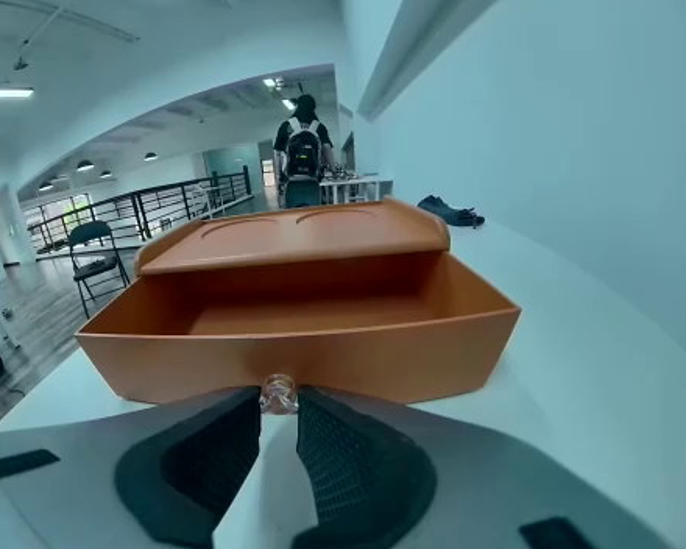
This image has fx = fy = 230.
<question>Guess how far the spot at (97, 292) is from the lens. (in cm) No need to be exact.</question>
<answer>Its depth is about 165 centimeters.</answer>
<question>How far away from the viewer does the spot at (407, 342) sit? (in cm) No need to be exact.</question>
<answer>I'd say 12 centimeters.</answer>
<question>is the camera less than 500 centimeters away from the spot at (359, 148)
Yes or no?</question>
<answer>yes</answer>
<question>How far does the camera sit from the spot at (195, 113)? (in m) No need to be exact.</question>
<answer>About 3.26 meters.</answer>
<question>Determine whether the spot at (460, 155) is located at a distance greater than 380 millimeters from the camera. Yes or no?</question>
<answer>yes</answer>
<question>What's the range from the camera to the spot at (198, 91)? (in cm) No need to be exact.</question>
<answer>Roughly 218 centimeters from the viewpoint.</answer>
